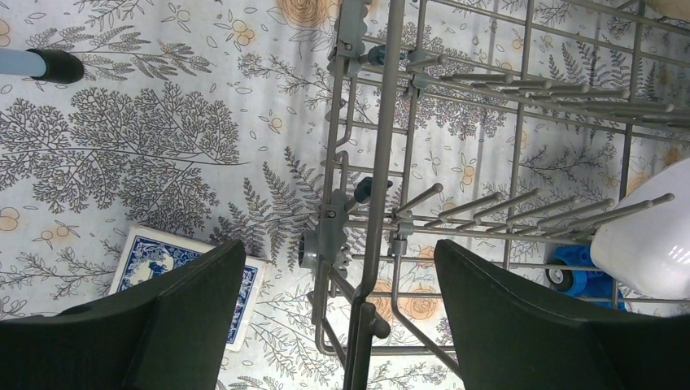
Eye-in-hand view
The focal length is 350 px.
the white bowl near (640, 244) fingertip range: 20.0cm
